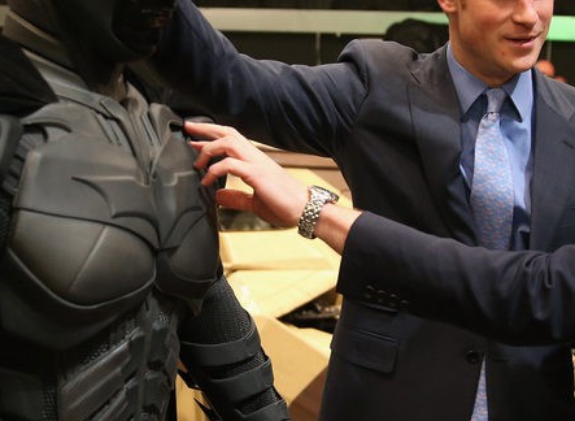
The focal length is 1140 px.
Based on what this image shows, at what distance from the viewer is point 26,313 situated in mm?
1339

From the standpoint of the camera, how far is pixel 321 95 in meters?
1.97

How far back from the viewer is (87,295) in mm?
1345

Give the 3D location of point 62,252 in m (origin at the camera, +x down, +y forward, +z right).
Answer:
(0.05, 1.33, -0.26)

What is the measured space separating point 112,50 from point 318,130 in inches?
24.5

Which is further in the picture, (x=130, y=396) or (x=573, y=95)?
(x=573, y=95)

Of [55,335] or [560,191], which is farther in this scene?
[560,191]

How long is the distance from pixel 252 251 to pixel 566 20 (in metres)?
5.12

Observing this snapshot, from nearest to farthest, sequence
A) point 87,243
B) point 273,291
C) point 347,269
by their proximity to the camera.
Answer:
point 87,243 → point 347,269 → point 273,291

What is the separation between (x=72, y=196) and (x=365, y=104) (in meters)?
0.76

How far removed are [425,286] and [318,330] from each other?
2.14 metres

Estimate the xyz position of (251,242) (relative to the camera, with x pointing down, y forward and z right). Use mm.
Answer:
(117, 4241, -134)

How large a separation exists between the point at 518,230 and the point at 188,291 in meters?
0.64

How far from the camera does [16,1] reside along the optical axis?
147cm

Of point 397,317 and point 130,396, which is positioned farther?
point 397,317

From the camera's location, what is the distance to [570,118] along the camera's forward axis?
1.92m

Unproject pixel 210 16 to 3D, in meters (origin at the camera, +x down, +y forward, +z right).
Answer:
(-1.47, 8.66, -0.58)

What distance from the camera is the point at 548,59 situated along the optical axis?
8.79m

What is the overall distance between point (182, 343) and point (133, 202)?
42 centimetres

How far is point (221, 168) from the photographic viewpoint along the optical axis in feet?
5.06

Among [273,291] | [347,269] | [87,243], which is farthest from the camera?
[273,291]

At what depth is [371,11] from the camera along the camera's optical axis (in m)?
8.44

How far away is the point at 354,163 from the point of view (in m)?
2.01
